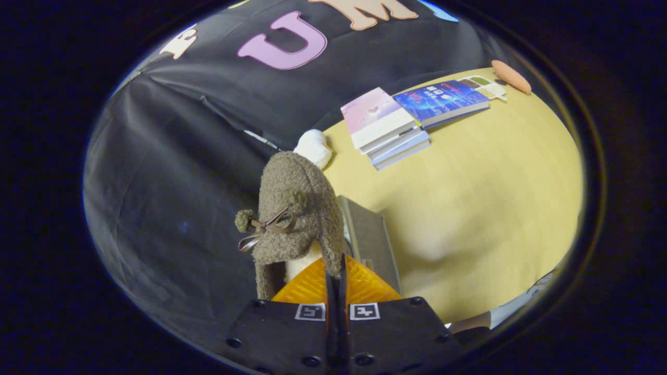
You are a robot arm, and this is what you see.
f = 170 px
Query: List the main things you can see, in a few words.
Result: Fuzzy brown hat, books, table, black cloth, large letters
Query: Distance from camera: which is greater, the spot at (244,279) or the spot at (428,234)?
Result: The spot at (244,279).
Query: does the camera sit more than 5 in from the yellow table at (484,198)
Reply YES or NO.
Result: YES.
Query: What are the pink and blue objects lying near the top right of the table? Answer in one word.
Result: Books
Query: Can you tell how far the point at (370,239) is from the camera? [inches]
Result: 10.2 in.
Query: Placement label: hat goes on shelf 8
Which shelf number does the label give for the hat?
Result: The label says the hat goes on shelf 8.
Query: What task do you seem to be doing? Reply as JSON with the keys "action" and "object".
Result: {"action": "holding or moving", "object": "fuzzy brown hat"}
